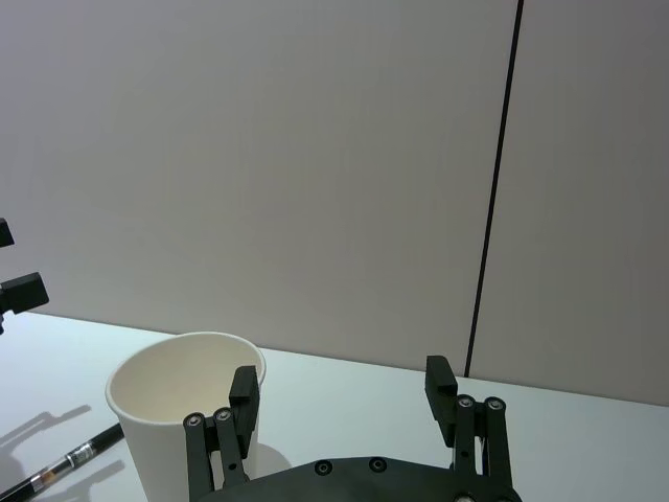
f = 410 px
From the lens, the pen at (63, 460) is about 0.307 meters away.
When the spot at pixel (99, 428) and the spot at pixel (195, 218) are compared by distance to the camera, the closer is the spot at pixel (99, 428).
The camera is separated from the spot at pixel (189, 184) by 0.421 meters.
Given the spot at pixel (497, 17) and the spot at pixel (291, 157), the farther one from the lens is the spot at pixel (291, 157).
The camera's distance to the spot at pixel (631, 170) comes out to 0.314 meters.
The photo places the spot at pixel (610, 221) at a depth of 0.331 meters.
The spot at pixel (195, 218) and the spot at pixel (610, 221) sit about 0.383 meters from each other.
